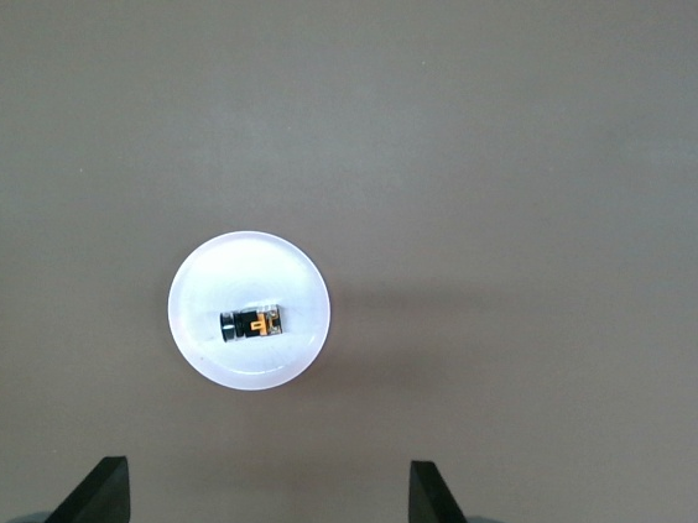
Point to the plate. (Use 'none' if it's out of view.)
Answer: column 203, row 354
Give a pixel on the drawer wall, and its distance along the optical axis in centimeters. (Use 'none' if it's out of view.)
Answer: none
